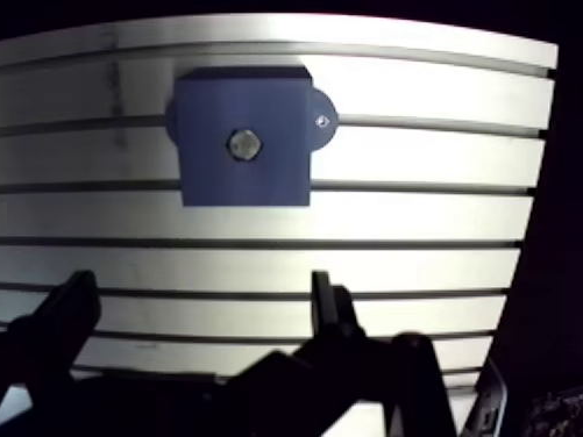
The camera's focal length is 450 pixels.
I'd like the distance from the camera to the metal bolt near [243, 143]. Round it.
24 centimeters

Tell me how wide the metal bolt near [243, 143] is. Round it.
2 centimeters

